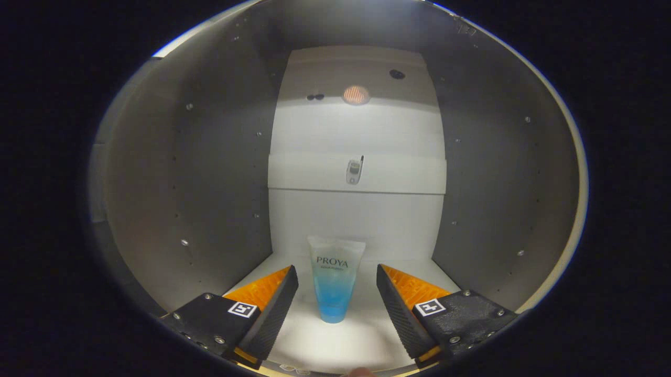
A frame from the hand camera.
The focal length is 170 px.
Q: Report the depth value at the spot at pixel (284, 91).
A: It's 0.30 meters away.
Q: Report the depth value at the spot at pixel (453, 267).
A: It's 0.22 meters away.
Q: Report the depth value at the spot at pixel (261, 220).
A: It's 0.30 meters away.
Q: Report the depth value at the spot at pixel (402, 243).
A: It's 0.31 meters away.
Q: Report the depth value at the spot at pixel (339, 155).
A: It's 0.30 meters away.
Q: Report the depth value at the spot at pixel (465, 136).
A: It's 0.21 meters away.
